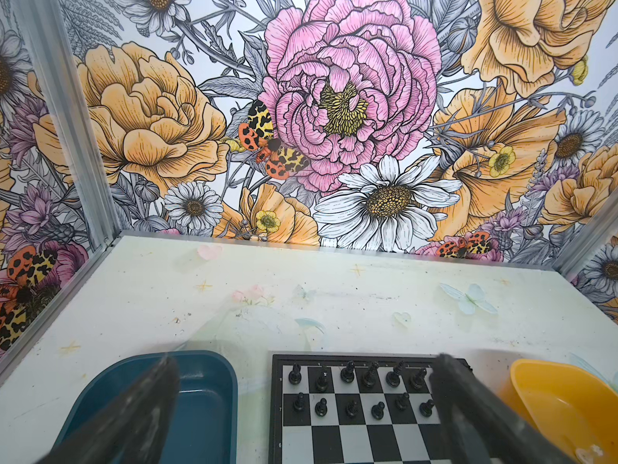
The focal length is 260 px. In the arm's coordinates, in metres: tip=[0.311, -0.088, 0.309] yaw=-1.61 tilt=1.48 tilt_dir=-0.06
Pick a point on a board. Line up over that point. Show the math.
Board: at (330, 439)
Spot straight below the gripper: below the image
Gap right in the image ~ 0.003 m
Gap up in the image ~ -0.026 m (measured parallel to the ground, though from here the point appears above the landing spot)
Image right, in the arm's axes = (cos(yaw), sin(yaw)) = (cos(-1.61), sin(-1.61)) = (-0.039, -0.999)
Image up, in the arm's axes = (-sin(yaw), cos(yaw)) = (0.999, -0.039)
Move = gap right * image right + gap up * image up = 0.003 * (-0.039, -0.999) + (-0.026) * (0.999, -0.039) = (-0.026, -0.002) m
New position = tip + move = (0.311, -0.088) + (-0.026, -0.002) = (0.285, -0.090) m
Length of the move = sqrt((-0.026)**2 + (-0.002)**2) = 0.026 m
Lined up to begin with (within 0.02 m)? 0.026 >= 0.02, so no
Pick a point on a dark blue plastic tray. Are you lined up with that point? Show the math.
Dark blue plastic tray: at (201, 435)
Spot straight below the gripper: below the image
Gap right in the image ~ -0.081 m
Gap up in the image ~ 0.091 m
Image right, in the arm's axes = (cos(yaw), sin(yaw)) = (cos(-1.61), sin(-1.61)) = (-0.039, -0.999)
Image up, in the arm's axes = (-sin(yaw), cos(yaw)) = (0.999, -0.039)
Move = gap right * image right + gap up * image up = -0.081 * (-0.039, -0.999) + 0.091 * (0.999, -0.039) = (0.094, 0.077) m
New position = tip + move = (0.311, -0.088) + (0.094, 0.077) = (0.405, -0.011) m
Length of the move = sqrt(0.094**2 + 0.077**2) = 0.122 m
Lined up (within 0.02 m)? 0.122 >= 0.02, so no
